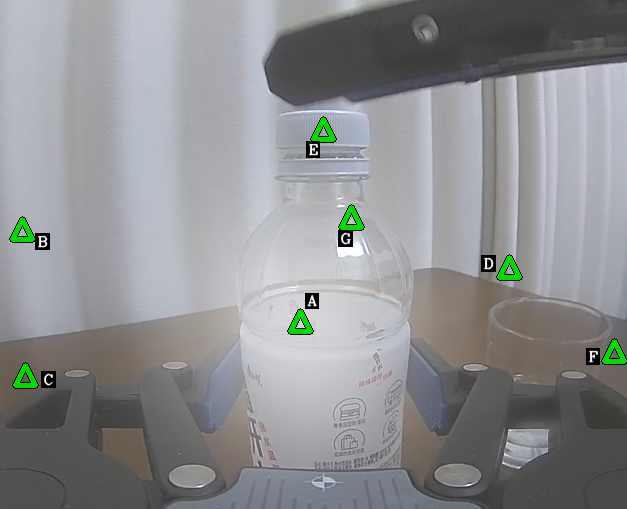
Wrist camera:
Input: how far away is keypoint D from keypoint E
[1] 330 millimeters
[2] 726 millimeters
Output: 2
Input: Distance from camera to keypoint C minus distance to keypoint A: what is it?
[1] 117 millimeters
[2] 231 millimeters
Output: 2
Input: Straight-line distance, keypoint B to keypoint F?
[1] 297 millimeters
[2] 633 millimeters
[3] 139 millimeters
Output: 2
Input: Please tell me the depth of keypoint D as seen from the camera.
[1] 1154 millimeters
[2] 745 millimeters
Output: 2
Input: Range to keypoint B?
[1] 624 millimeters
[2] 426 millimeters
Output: 2
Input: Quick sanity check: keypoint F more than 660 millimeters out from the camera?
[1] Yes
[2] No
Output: 2
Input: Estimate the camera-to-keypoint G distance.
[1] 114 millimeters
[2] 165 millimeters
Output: 1
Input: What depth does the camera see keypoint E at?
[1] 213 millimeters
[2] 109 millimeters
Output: 2
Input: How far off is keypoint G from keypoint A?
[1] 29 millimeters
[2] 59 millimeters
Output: 1
